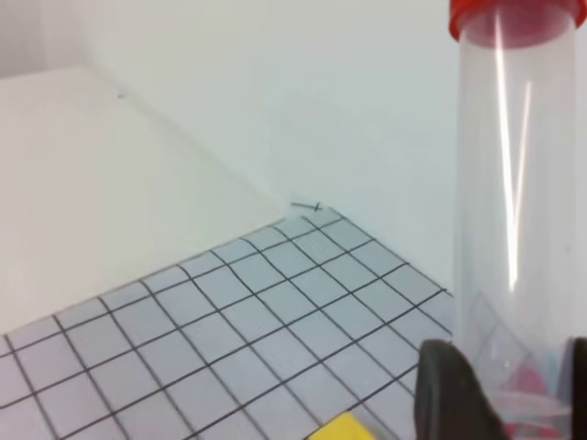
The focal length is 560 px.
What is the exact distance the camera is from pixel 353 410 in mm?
426

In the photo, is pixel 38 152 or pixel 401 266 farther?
pixel 38 152

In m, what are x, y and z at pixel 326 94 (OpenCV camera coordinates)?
(0.044, -0.144, 0.570)

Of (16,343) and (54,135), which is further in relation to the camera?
(54,135)

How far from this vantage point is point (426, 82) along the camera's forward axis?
1.558ft

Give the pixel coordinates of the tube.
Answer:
[519, 210]

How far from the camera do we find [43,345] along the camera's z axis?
44.7cm

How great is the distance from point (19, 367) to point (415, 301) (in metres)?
0.343

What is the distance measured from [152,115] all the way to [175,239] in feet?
1.019

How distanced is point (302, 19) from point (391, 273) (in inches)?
10.55

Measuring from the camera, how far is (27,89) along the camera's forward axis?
2.975 ft

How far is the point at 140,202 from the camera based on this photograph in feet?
2.273

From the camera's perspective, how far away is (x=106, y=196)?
0.695 m

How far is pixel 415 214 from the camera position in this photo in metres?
0.540

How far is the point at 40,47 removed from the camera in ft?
3.668

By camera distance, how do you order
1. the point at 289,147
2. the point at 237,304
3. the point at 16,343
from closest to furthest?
the point at 16,343 → the point at 237,304 → the point at 289,147

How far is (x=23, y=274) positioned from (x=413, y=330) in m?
0.392

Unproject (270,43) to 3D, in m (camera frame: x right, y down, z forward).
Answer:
(-0.015, -0.209, 0.607)
